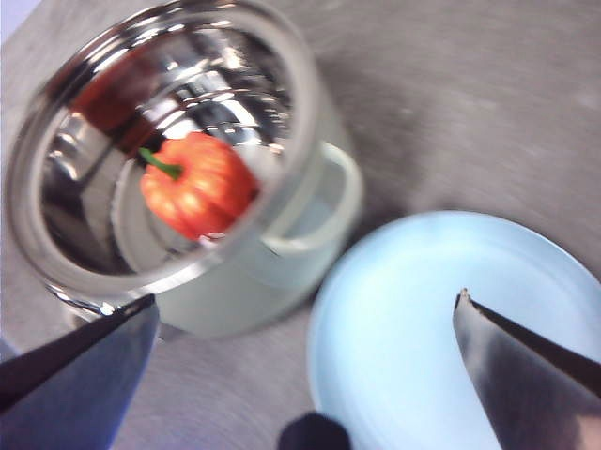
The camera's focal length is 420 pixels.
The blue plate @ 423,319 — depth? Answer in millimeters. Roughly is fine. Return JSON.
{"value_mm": 310}
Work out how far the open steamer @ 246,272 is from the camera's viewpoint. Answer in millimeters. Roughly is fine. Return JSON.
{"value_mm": 252}
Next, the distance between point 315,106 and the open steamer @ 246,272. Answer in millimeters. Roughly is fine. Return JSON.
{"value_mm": 108}
